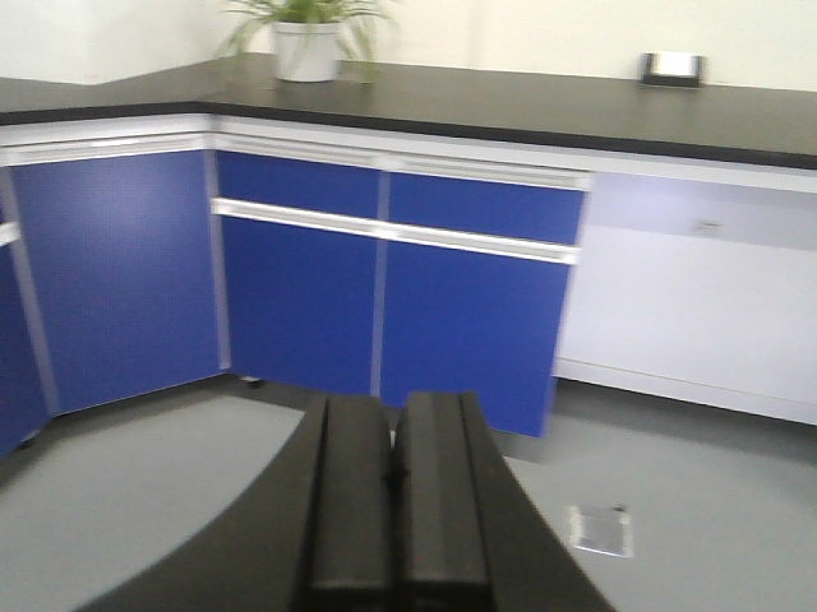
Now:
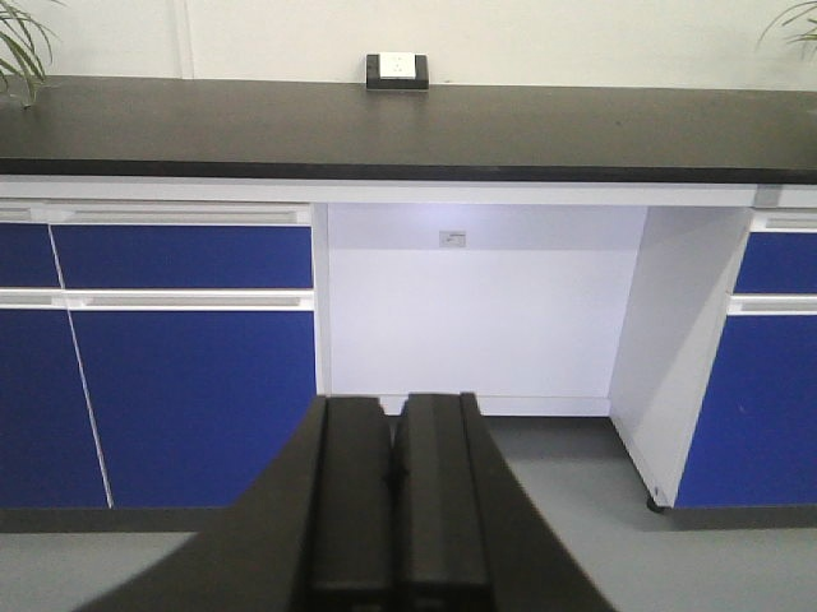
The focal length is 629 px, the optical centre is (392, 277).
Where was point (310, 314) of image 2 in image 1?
[568, 267]
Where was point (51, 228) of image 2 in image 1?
[385, 174]
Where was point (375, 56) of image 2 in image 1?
[655, 55]
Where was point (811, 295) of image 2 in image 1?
out of view
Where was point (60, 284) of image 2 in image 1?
[382, 218]
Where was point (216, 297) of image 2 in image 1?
[496, 243]
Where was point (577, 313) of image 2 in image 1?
out of view
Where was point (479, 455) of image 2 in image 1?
on the gripper
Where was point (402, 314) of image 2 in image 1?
[643, 294]
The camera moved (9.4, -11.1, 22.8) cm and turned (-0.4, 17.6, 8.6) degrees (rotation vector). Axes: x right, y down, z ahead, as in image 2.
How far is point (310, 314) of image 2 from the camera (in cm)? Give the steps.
Match in image 1: (568, 267)
Lens distortion: small
With the camera's turn undone = (568, 267) rotated by (0.4, -17.6, -8.6) degrees = (367, 252)
Parallax in y = 252 - 314 = -62 px
Pixels from centre = 252 - 277 = -25 px
Depth = (focal length * move down - pixels from centre * move ahead) / parallax = (629 * (-11.1) - (-25) * 22.8) / (-62) = (-6981.9 - (-570)) / (-62) = -6411.9 / (-62) = 103.4 cm
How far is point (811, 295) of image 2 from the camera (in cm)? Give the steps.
Match in image 1: out of view, so can't triangulate
Depth by eye ~ 105.5 cm
